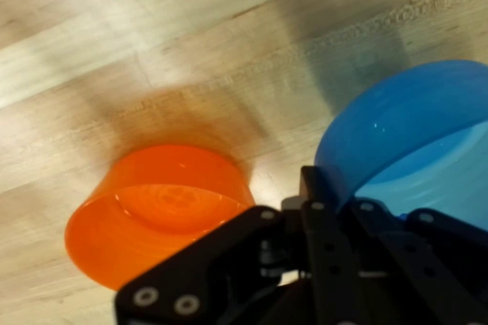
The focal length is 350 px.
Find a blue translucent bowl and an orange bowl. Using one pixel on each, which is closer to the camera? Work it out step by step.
Blue translucent bowl: at (467, 113), depth ≈ 11.6 cm
Orange bowl: at (192, 181), depth ≈ 18.9 cm
Compare the depths: 11.6 < 18.9
Answer: blue translucent bowl
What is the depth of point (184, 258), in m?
0.097
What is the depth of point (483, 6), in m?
0.179
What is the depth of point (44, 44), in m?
0.175
